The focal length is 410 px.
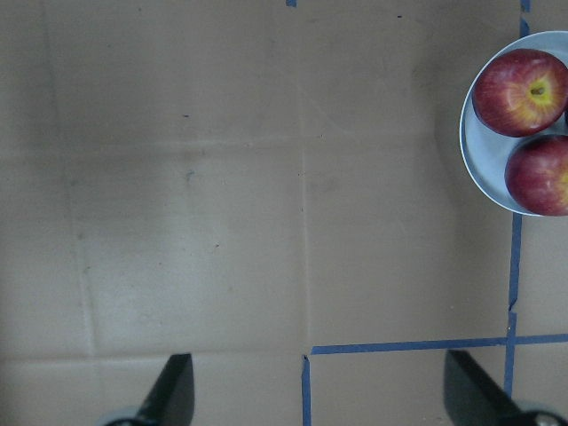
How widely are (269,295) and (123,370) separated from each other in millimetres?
192

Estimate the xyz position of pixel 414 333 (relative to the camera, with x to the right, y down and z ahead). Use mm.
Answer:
(149, 137, 474)

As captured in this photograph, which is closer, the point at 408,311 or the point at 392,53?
the point at 392,53

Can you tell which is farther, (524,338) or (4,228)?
(524,338)

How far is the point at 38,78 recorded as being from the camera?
1.374ft

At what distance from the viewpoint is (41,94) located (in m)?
0.42

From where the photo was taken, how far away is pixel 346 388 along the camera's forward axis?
1.592ft

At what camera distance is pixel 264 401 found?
48.8 cm

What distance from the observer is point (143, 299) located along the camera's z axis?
0.46m

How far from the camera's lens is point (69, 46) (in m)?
0.41

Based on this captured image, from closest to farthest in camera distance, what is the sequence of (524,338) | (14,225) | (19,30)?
(19,30) < (14,225) < (524,338)

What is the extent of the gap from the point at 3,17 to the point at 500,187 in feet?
1.76

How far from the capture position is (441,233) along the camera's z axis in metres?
0.45

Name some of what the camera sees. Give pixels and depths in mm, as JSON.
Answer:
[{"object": "plate", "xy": [483, 168], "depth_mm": 435}]

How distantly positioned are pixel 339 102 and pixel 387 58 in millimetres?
65

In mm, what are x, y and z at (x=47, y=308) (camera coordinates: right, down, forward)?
(-268, 106, 463)

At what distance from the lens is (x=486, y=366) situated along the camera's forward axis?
481mm

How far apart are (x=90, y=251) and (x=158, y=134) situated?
150 millimetres
